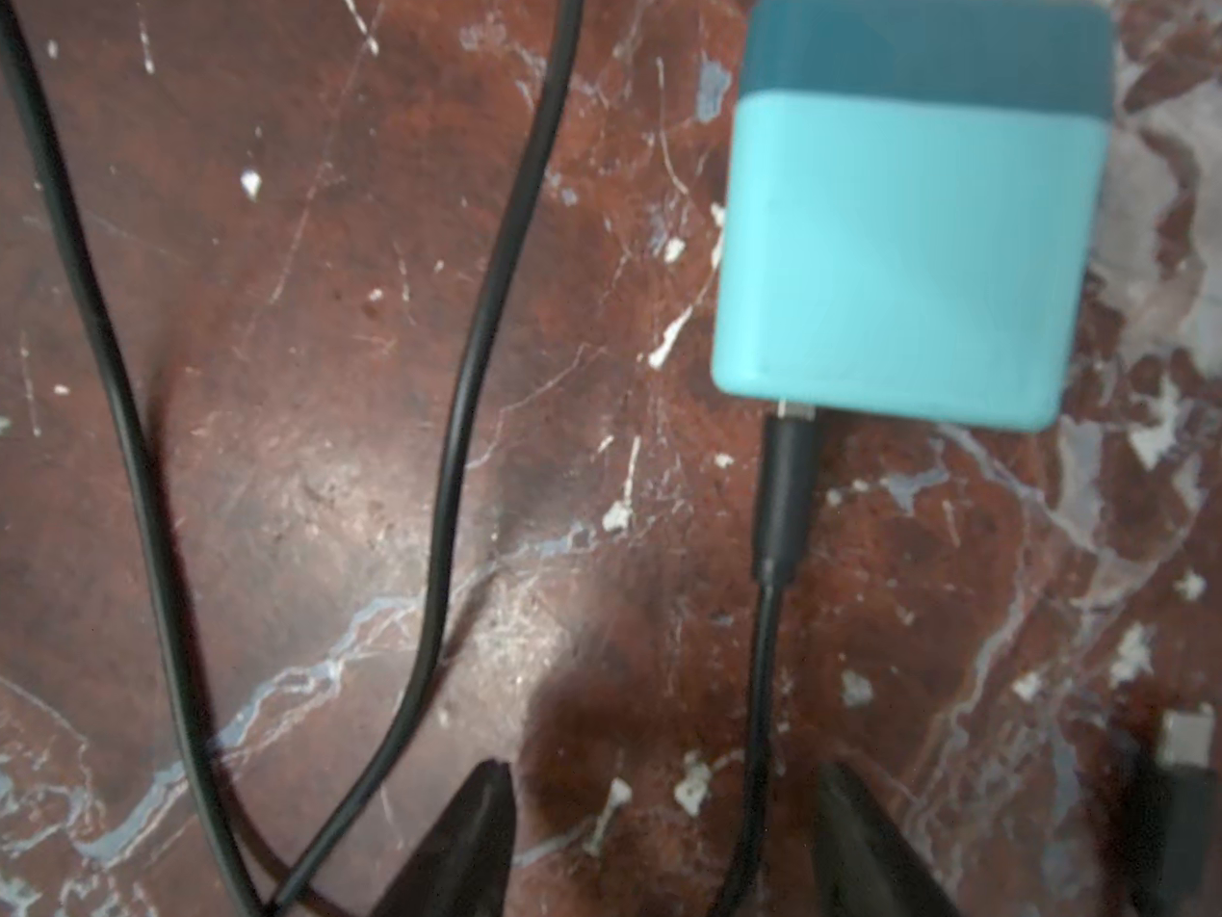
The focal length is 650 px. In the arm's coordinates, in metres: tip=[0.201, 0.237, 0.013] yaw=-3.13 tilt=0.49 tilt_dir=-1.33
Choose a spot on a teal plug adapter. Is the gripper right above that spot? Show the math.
Teal plug adapter: at (920, 136)
Where the gripper would land: (666, 765)
Offset right in the picture ≈ 0.032 m
Offset up in the picture ≈ 0.081 m
Picture right, in the arm's axes = (cos(yaw), sin(yaw)) = (cos(-3.13), sin(-3.13)) = (-1.000, -0.012)
Picture up, in the arm's axes = (-sin(yaw), cos(yaw)) = (0.012, -1.000)
Move = offset right × picture right + offset up × picture up = 0.032 × (-1.000, -0.012) + 0.081 × (0.012, -1.000) = (-0.031, -0.081) m
Target = tip + move = (0.201, 0.237) + (-0.031, -0.081) = (0.170, 0.156) m
Length of the move = √((-0.031)² + (-0.081)²) = 0.087 m
Lined up (within 0.02 m)? 0.087 ≥ 0.02, so no
